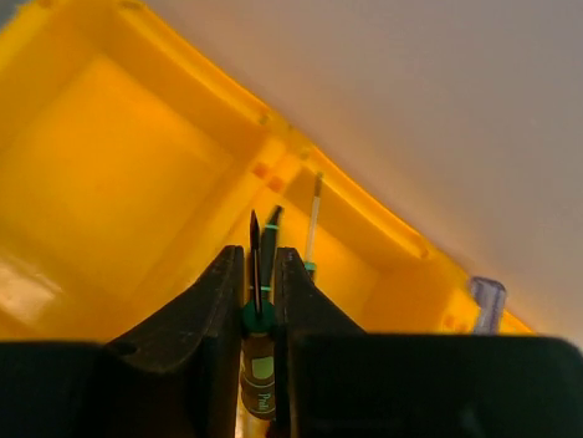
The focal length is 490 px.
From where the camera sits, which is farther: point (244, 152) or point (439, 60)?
point (244, 152)

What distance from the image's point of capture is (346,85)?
22.0cm

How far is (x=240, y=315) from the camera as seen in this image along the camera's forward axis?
12.5 centimetres

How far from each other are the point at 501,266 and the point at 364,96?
0.127 m

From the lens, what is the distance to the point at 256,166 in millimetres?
215

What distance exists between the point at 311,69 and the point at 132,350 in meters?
0.179

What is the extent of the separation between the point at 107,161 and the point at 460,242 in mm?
198

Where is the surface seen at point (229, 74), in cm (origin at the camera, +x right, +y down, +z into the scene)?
(-3.3, -7.7, 25.7)

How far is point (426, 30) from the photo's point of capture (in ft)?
0.567

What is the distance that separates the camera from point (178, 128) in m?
0.274

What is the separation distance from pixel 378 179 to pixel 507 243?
0.241ft

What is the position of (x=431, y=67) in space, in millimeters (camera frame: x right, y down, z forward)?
(54, -58, 186)

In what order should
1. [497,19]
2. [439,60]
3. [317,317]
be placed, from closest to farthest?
[317,317], [497,19], [439,60]

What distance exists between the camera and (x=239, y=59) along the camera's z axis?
0.805ft

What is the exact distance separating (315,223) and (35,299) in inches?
6.07

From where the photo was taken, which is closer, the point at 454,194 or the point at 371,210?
the point at 454,194

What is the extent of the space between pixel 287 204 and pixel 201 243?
0.333ft

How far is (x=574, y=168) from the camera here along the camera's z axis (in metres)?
0.187

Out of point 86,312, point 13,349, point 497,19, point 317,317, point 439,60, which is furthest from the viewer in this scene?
point 86,312

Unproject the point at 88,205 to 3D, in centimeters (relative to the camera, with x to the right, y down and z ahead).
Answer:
(-10.6, -0.7, 25.0)

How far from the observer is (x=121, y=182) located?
257 millimetres

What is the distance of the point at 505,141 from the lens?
195mm
